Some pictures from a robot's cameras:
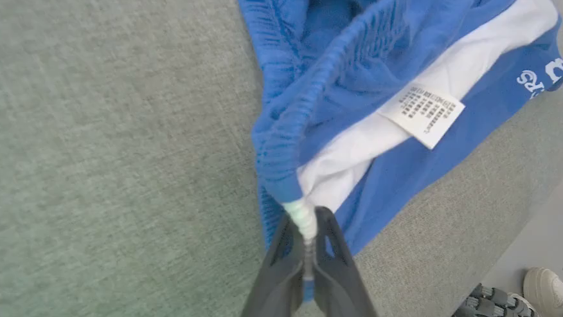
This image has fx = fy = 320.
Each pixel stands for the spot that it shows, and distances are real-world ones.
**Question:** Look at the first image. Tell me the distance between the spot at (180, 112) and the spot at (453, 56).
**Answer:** About 13.0 cm.

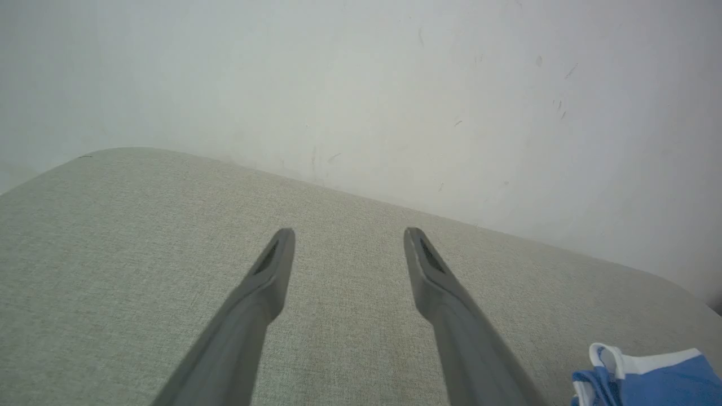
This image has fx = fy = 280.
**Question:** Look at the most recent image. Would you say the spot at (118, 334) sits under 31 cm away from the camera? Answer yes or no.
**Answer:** Yes.

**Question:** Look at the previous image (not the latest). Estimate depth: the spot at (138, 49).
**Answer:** About 12.9 cm.

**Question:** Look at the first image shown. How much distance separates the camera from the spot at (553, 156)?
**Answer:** About 23.9 cm.

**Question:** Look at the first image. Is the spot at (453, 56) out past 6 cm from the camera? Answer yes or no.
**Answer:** Yes.

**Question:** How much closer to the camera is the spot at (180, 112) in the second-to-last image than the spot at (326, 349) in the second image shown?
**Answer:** 6.6 cm.

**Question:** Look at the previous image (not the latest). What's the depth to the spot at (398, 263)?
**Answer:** About 15.0 cm.

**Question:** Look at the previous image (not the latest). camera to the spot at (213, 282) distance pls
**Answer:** About 11.5 cm.

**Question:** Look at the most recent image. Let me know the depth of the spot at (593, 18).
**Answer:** About 41.6 cm.

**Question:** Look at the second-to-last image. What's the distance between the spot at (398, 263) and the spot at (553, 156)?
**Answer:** About 20.0 cm.

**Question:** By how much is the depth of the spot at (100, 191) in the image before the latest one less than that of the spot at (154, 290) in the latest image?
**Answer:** 8.9 cm.

